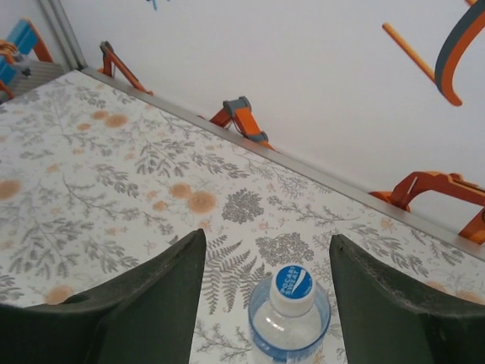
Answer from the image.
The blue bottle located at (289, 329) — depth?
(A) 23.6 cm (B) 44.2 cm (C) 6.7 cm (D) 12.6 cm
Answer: (A)
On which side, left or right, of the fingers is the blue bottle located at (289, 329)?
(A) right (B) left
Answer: (A)
